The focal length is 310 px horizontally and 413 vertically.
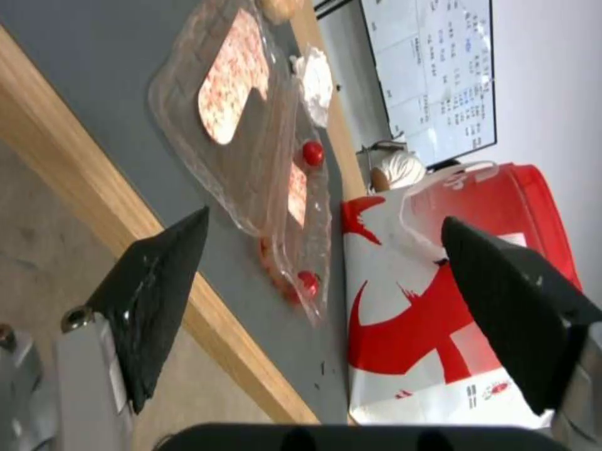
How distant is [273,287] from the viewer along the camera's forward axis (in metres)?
0.261

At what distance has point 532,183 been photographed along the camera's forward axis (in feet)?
1.119

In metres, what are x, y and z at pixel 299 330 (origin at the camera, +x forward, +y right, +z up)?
(0.295, -0.001, -0.075)

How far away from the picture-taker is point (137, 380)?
0.077 meters

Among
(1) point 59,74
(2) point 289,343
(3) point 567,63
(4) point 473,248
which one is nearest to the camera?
(4) point 473,248

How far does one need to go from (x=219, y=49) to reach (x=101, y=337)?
0.729ft

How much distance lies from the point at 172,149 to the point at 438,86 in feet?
10.087

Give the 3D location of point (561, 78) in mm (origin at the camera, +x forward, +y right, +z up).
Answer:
(2486, 2155, 920)

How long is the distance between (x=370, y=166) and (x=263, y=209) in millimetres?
2086

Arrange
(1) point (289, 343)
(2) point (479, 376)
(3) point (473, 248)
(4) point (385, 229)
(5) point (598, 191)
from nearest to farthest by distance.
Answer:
(3) point (473, 248), (1) point (289, 343), (2) point (479, 376), (4) point (385, 229), (5) point (598, 191)

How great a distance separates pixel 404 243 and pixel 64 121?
0.402 meters

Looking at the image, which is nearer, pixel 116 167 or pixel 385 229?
pixel 116 167

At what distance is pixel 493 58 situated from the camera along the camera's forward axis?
8.238 feet

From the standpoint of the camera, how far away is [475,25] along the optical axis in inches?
96.02

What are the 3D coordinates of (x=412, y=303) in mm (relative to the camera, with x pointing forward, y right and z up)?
(399, 147, -76)

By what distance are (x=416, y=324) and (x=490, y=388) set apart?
0.102 metres

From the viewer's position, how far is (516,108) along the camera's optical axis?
104.71 inches

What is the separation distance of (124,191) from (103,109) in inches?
1.18

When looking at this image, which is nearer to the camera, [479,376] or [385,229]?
[479,376]

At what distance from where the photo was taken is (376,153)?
2.325 meters

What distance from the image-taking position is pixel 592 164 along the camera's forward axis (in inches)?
111.28

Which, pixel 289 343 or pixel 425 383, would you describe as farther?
pixel 425 383

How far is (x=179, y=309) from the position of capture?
102 mm
